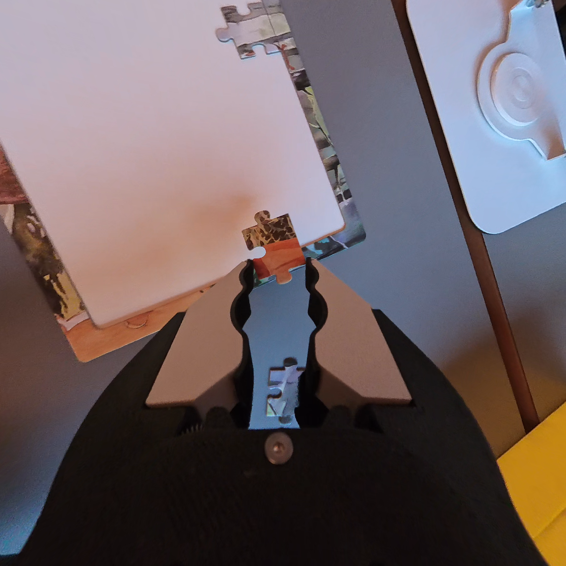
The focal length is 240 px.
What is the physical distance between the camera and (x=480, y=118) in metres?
0.21

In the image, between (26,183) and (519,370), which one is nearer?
(26,183)

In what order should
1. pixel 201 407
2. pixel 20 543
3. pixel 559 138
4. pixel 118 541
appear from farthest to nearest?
1. pixel 559 138
2. pixel 20 543
3. pixel 201 407
4. pixel 118 541

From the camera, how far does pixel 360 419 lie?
0.07m

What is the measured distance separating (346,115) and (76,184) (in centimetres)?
19.5

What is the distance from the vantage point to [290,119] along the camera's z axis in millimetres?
176

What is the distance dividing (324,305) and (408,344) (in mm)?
32

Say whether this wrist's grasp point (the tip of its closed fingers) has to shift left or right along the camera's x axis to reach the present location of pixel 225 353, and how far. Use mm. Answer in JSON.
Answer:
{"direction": "left", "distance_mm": 17}

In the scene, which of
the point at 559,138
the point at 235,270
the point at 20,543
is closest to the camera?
the point at 235,270

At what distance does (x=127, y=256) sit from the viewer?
153mm

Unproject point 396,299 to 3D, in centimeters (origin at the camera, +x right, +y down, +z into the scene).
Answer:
(9.5, 1.4, 20.0)

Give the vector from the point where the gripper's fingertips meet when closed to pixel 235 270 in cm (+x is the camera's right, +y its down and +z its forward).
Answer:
(-2.3, 0.7, -3.2)

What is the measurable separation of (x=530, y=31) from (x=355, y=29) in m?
0.18

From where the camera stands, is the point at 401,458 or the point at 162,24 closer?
the point at 401,458

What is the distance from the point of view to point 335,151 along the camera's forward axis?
185mm

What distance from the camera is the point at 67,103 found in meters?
0.14

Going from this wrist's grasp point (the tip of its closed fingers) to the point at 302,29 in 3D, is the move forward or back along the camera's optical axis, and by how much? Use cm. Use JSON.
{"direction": "forward", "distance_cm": 2.4}

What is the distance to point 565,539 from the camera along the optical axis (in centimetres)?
16.0

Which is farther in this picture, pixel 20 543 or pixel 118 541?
pixel 20 543

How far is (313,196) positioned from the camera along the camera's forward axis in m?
0.18

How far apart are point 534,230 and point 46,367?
0.41m

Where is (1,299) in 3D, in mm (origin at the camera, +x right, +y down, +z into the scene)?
(-164, 9, 138)

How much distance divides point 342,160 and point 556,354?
0.29 m

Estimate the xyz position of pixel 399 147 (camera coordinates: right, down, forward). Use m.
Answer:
(0.097, -0.113, 0.198)

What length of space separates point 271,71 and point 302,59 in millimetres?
27

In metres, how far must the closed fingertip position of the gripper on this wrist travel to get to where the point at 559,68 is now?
0.34

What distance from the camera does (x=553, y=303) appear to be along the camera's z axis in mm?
241
